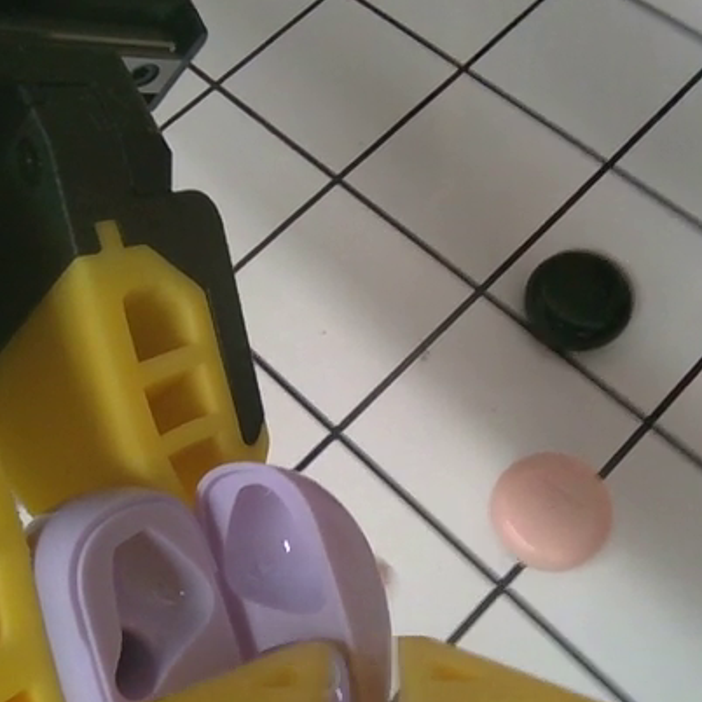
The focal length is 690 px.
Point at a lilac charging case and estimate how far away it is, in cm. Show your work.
Position in the image: (161, 598)
Opposite edges: (60, 676), (385, 602)
Size in the image = √((385 − 60)² + (676 − 602)²) = 333 px
Real size ≈ 4.2 cm
Depth = focal length × real size ÷ size in the image = 690 × 4.2 ÷ 333 = 8.7 cm
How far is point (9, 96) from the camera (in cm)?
8.3
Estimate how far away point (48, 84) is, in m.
0.086
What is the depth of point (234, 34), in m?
0.407
